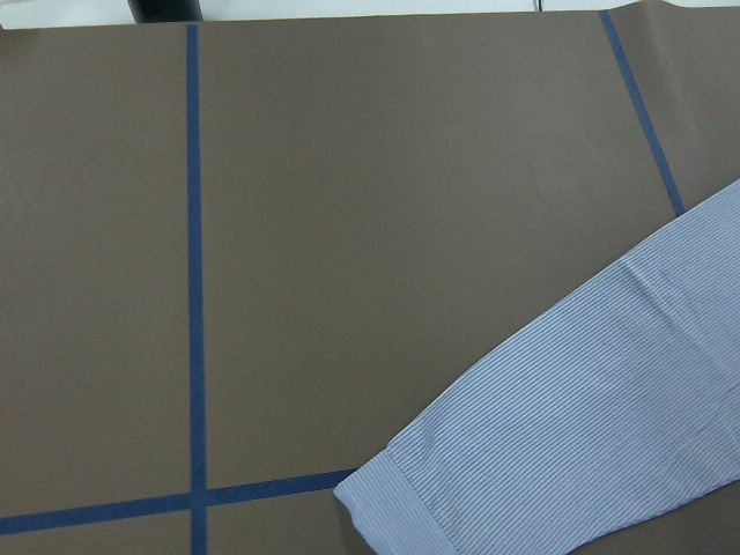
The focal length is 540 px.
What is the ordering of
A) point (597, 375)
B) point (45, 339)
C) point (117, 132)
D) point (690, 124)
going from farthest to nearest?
point (690, 124) → point (117, 132) → point (597, 375) → point (45, 339)

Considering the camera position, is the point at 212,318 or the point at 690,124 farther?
the point at 690,124

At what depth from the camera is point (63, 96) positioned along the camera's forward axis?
42.7cm

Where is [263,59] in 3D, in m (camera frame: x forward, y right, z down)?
(0.459, -0.092, -0.189)

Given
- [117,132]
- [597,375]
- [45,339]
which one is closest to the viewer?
[45,339]

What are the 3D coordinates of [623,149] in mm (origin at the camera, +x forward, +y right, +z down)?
(463, 218, -113)

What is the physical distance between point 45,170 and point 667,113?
52.2 cm

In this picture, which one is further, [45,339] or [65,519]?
[45,339]

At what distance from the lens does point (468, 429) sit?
1.188 feet

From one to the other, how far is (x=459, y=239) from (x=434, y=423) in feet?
0.463

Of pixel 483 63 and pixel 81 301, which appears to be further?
pixel 483 63

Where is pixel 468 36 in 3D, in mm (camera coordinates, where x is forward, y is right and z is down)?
(493, 90, -224)

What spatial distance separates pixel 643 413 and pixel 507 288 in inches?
5.05

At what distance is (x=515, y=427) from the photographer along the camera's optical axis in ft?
1.201

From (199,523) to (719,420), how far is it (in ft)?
1.186

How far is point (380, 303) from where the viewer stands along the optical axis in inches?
15.37

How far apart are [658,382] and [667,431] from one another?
3.5cm

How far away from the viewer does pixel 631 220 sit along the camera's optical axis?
43.9 centimetres

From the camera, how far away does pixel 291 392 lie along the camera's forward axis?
362 mm

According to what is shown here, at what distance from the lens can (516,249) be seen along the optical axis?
41.8 centimetres

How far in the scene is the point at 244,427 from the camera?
35.1 cm

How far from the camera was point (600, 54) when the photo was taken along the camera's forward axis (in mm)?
501

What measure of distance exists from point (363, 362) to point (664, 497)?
22.1 cm
